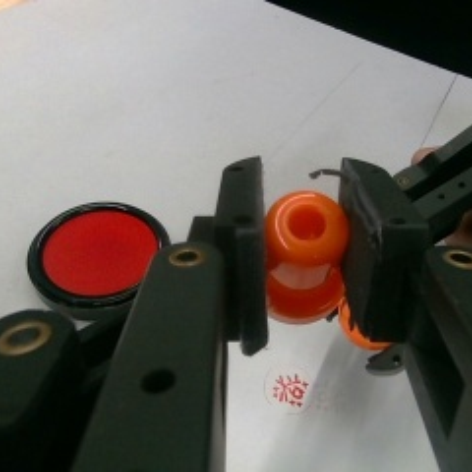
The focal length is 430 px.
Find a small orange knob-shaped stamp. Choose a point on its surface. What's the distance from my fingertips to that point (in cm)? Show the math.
Where the fingertips would meet: at (290, 217), depth: about 10.8 cm
Small orange knob-shaped stamp: at (307, 231), depth: about 10.2 cm
Ahead = object depth - fingertip depth = 10.2 - 10.8 = -0.6 cm
Right of the fingertips: about 0.4 cm
Down from the fingertips: about 0.3 cm
Straight-line distance = sqrt(ahead^2 + right^2 + down^2) = sqrt((-0.6)^2 + 0.4^2 + 0.3^2) = 0.8 cm
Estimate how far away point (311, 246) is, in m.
0.096
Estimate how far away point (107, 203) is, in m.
0.236
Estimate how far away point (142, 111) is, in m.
0.320
